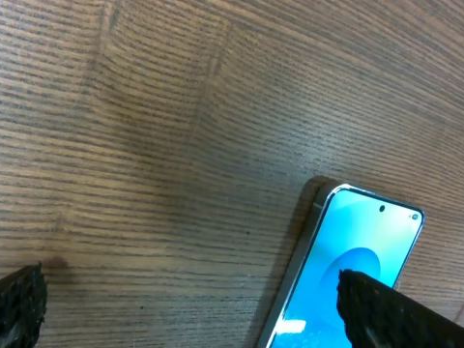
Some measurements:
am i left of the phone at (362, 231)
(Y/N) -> Y
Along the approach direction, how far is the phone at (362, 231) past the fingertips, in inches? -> 1.9 in
